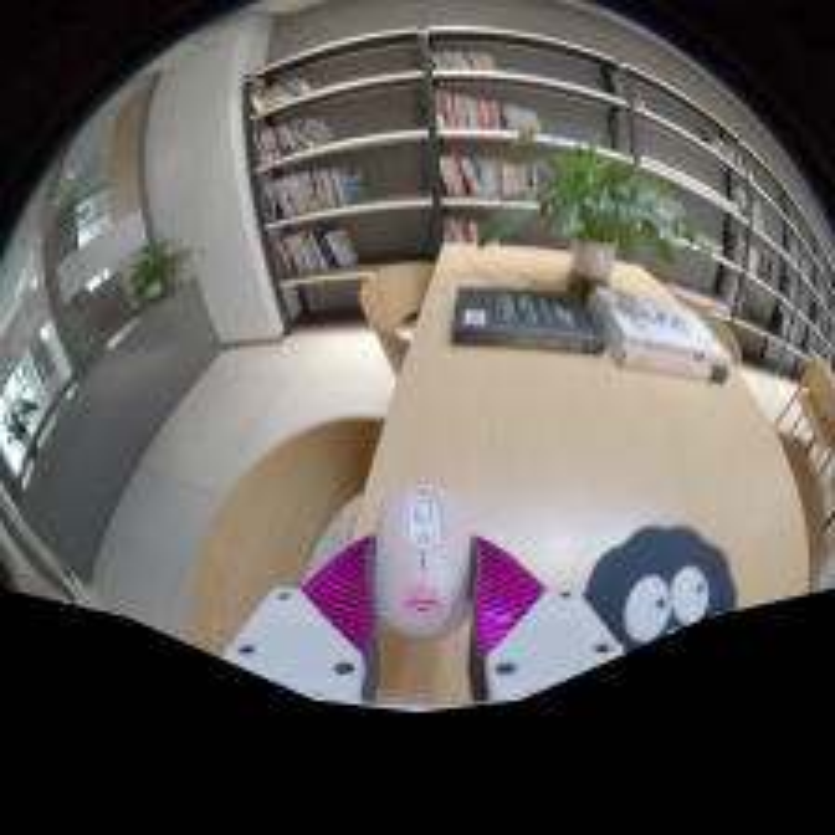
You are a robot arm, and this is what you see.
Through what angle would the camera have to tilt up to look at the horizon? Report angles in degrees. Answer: 44 degrees
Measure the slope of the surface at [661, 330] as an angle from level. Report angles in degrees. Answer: 0 degrees
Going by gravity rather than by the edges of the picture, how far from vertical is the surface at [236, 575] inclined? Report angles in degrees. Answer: 22 degrees
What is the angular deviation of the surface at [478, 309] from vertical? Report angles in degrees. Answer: 90 degrees
